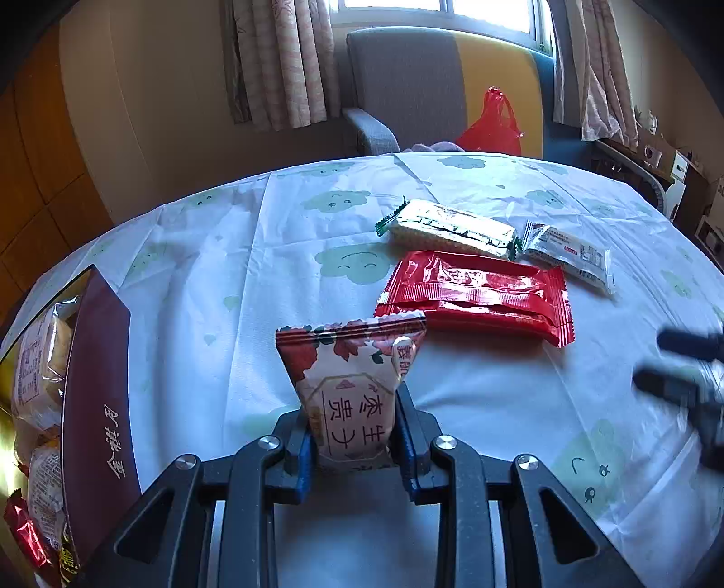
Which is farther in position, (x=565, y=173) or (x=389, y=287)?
(x=565, y=173)

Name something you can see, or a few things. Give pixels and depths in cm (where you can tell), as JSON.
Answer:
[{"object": "red-and-white flowered snack packet", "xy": [351, 385], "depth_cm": 8.5}, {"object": "white packet", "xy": [570, 251], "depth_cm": 16.7}, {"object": "red packet", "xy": [475, 296], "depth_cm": 14.2}, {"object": "red plastic bag", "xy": [491, 125], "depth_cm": 49.4}, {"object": "dark red snack box", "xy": [97, 385]}, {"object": "green-edged cracker packet", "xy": [448, 224], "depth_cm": 18.6}]

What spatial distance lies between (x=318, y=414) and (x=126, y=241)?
0.38 meters

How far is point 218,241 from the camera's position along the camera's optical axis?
0.22m

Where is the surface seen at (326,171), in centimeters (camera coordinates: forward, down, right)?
(30.9, -17.8, -3.7)

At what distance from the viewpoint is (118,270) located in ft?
0.75

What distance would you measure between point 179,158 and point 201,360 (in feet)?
4.57

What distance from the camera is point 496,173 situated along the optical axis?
0.948 ft

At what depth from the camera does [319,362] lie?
0.09 m

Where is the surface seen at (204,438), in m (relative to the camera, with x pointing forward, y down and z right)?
(0.108, 0.058, -0.071)

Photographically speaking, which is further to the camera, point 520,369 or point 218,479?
point 520,369

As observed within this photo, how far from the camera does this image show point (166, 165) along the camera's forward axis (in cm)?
99.5

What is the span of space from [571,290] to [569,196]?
0.668ft

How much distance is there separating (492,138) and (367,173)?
1.511ft

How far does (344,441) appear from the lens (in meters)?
0.08

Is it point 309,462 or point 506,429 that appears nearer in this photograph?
point 309,462

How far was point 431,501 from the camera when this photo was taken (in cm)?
6.3

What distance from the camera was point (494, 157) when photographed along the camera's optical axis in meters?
0.33
